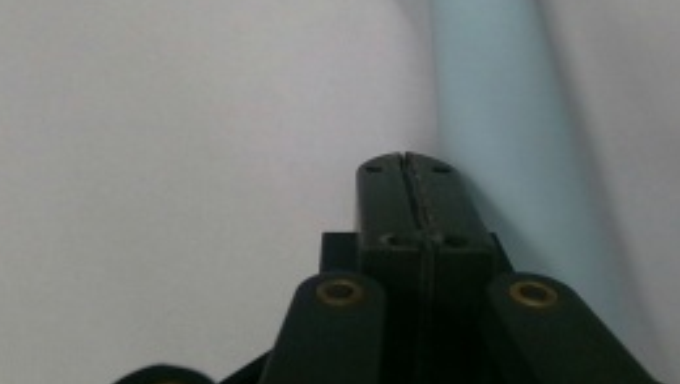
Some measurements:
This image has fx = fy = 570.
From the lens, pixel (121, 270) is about 5.3 inches away.
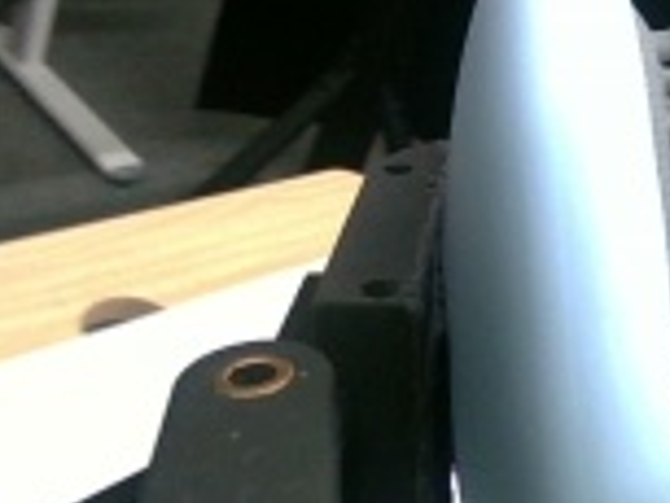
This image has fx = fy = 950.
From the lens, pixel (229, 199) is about 26.0 inches away.
